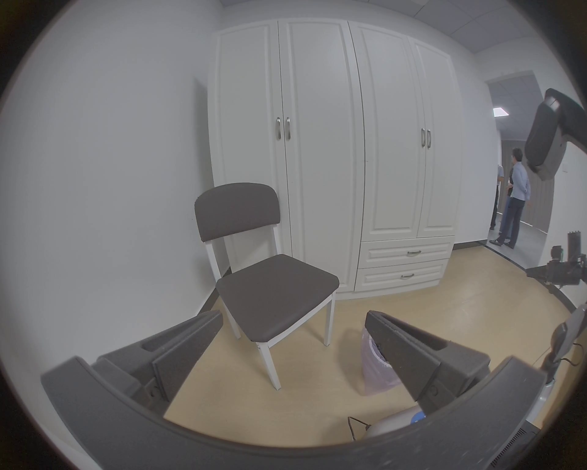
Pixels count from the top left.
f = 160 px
**Question:** Which is closest to the camera between point (319, 208) and point (204, 197)?
**Answer:** point (204, 197)

**Question:** Which is closest to the camera between point (265, 327) and point (407, 144)?
**Answer:** point (265, 327)

**Question:** Kindly provide the distance between point (319, 208) and point (407, 144). Report lengths in cm.
**Answer:** about 61.0 centimeters

**Question:** Could you tell me how far apart point (204, 197) and point (260, 165) really are in cm?
**Answer:** about 33.2 centimeters

**Question:** Camera distance of point (260, 165) in cm?
**Answer:** about 74.3 centimeters

**Question:** How far are point (359, 186) and point (184, 258) from each other in cm?
**Answer:** about 104.0 centimeters

**Question:** Tell me the distance from the camera to point (184, 258). Report lengths in cm.
**Answer:** about 80.0 centimeters

